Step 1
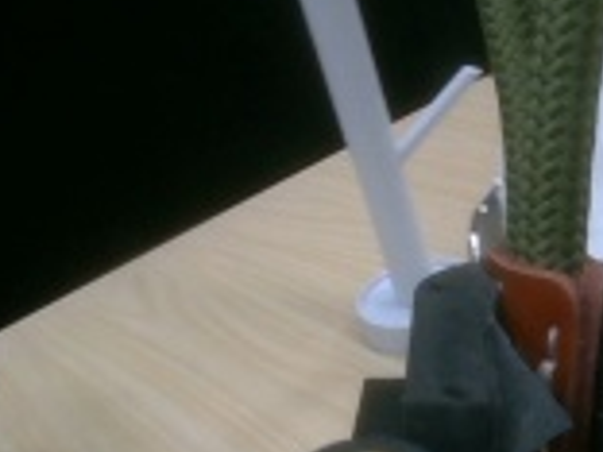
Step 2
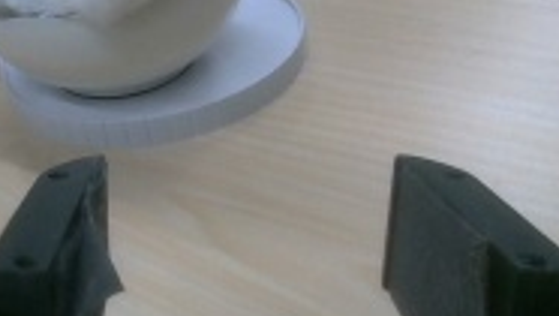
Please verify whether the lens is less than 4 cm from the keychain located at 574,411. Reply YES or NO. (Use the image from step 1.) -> NO
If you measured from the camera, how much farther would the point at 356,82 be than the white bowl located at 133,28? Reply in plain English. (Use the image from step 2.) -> Relative to the white bowl located at 133,28, the point at 356,82 is further back by 6.4 cm.
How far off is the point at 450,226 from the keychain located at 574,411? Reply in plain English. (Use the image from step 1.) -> The keychain located at 574,411 and the point at 450,226 are 38.2 cm apart.
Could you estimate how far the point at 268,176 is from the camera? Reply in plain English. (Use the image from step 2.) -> The camera is separated from the point at 268,176 by 27.5 cm.
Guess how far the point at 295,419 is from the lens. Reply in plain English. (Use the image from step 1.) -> The distance from the camera to the point at 295,419 is 35.5 cm.
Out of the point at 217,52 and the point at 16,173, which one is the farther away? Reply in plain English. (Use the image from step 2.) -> Of the point at 217,52 and the point at 16,173, the more distant from the viewpoint is the point at 217,52.
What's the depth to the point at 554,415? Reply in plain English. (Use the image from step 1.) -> From the look of it, the point at 554,415 is 8.1 cm from the camera.
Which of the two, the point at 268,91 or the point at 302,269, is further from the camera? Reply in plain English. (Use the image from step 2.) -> Given the point at 268,91 and the point at 302,269, the farther one from the lens is the point at 268,91.
